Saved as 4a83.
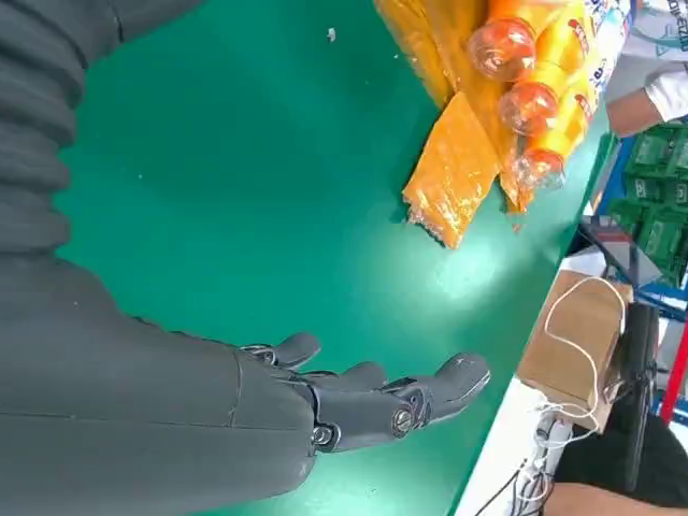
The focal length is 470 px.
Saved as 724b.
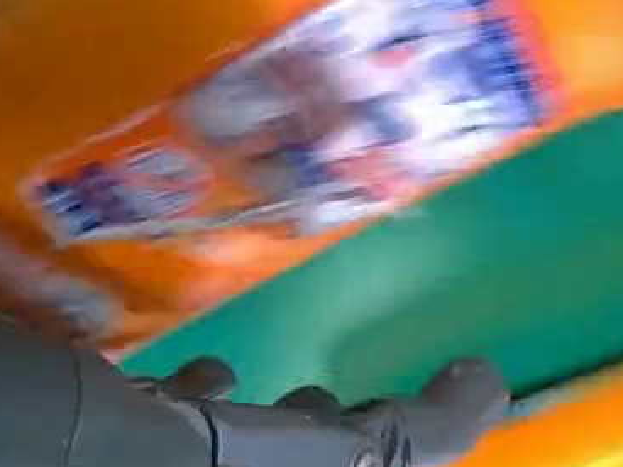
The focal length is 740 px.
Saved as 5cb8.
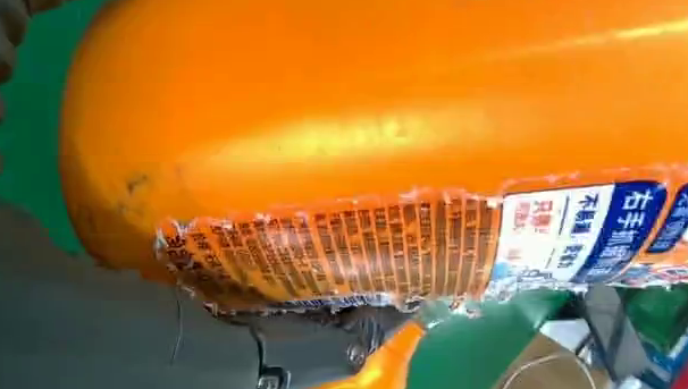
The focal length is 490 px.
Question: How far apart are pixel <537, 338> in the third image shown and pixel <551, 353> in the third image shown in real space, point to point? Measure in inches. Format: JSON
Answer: {"answer_in": 1.1}

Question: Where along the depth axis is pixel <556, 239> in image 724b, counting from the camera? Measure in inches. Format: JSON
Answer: {"answer_in": 10.8}

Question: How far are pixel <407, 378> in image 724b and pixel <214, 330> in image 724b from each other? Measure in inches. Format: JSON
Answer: {"answer_in": 3.8}

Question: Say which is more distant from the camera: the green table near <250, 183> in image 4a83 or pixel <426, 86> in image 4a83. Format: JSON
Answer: {"answer": "pixel <426, 86> in image 4a83"}

